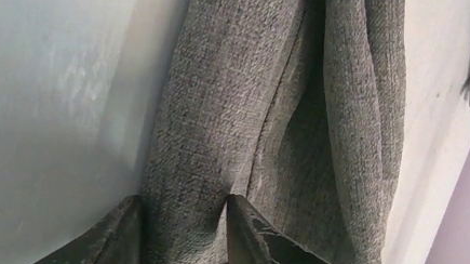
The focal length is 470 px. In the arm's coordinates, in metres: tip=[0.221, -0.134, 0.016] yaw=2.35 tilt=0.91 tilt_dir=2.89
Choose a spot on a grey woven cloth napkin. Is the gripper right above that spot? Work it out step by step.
Grey woven cloth napkin: at (278, 129)
Where the gripper would land: (175, 203)
Offset right in the picture: about 0.049 m
Offset up in the picture: about 0.012 m
Picture right, in the arm's axes = (cos(yaw), sin(yaw)) = (cos(2.35), sin(2.35)) = (-0.703, 0.711)
Picture up, in the arm's axes = (-sin(yaw), cos(yaw)) = (-0.711, -0.703)
Move = offset right * picture right + offset up * picture up = 0.049 * (-0.703, 0.711) + 0.012 * (-0.711, -0.703) = (-0.043, 0.026) m
Goal = tip + move = (0.221, -0.134) + (-0.043, 0.026) = (0.178, -0.108) m
Length of the move = sqrt((-0.043)^2 + 0.026^2) = 0.050 m
Lined up (within 0.02 m)? 0.050 >= 0.02, so no
